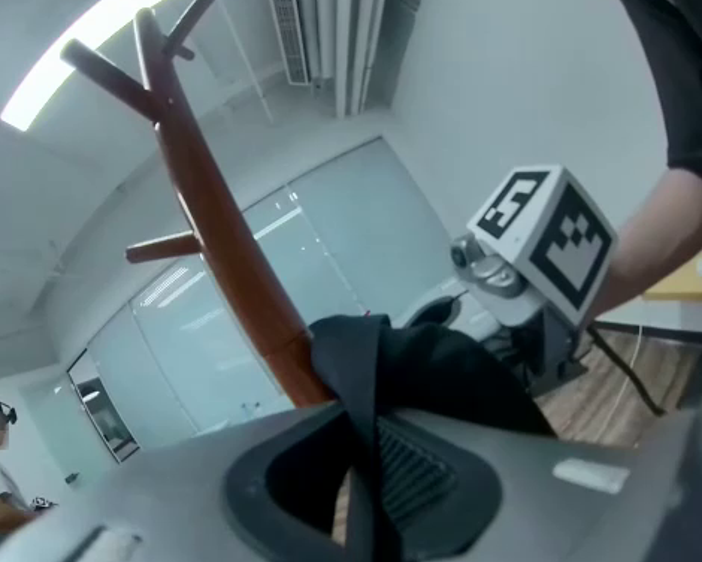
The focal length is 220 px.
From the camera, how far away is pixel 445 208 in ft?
7.130

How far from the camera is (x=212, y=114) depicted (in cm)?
202.5

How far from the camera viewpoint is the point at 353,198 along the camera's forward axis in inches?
83.42

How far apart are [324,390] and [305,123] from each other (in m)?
2.695

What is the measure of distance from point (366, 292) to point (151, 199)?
100.22 inches

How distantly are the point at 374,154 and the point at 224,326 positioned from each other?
225.4cm

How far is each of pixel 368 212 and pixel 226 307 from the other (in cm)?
161.9

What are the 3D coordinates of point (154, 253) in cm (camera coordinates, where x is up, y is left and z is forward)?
(2.3, 14.8, 13.9)

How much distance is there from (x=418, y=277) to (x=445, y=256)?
366 millimetres

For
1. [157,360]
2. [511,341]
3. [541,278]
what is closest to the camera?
[541,278]

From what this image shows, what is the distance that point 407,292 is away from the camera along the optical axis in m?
2.107

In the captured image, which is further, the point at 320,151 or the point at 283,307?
the point at 320,151

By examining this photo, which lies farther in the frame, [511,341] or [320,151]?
[320,151]

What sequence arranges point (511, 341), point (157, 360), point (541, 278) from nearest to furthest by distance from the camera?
point (541, 278) < point (511, 341) < point (157, 360)

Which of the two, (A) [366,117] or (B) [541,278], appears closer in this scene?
(B) [541,278]

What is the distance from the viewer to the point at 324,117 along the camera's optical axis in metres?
2.147

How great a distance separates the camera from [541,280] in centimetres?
10.3

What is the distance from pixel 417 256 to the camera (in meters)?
2.138

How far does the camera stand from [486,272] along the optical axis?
0.472 ft

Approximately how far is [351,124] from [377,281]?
1.691 meters

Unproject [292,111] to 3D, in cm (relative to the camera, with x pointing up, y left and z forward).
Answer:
(185.7, 63.4, 212.3)

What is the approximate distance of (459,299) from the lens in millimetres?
174

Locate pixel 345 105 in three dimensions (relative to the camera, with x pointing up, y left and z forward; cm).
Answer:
(179.2, 5.1, 200.0)
